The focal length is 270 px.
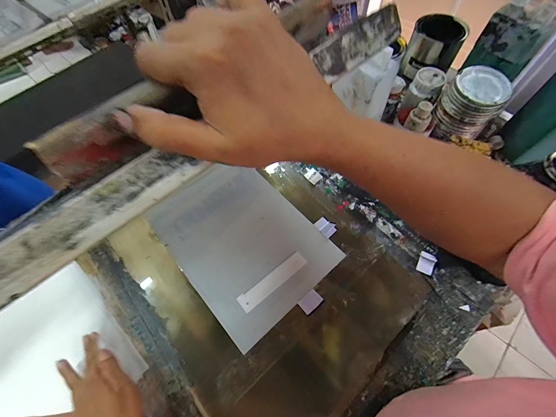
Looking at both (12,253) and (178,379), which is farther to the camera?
(178,379)

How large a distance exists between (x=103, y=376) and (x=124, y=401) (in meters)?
0.05

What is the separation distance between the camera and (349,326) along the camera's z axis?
23.02 inches

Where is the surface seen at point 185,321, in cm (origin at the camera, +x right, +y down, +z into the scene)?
(-16.2, 19.8, 47.5)

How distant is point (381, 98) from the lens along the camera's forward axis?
488 millimetres

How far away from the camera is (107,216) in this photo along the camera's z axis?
171 millimetres

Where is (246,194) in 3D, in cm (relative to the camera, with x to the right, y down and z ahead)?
(-6.7, -3.0, 57.2)

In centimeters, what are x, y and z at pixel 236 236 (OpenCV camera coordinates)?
(-8.4, 5.6, 54.1)

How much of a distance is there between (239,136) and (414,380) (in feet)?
1.52

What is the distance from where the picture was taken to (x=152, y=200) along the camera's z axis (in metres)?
0.18

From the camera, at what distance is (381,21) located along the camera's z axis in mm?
245

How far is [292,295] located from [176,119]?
1.321 feet

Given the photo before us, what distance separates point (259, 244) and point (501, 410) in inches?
15.48

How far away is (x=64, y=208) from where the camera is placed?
0.523ft

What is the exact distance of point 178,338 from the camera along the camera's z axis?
0.46 metres

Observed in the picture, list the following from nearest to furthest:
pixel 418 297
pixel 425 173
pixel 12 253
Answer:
pixel 12 253
pixel 425 173
pixel 418 297

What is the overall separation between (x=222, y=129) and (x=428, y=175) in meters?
0.17

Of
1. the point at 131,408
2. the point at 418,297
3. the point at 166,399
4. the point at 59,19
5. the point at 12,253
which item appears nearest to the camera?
the point at 12,253

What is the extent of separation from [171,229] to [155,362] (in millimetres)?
236

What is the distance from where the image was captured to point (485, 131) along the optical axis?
27.87 inches

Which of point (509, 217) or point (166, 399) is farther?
point (166, 399)

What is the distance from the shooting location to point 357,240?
53.2 centimetres

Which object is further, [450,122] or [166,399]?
[450,122]
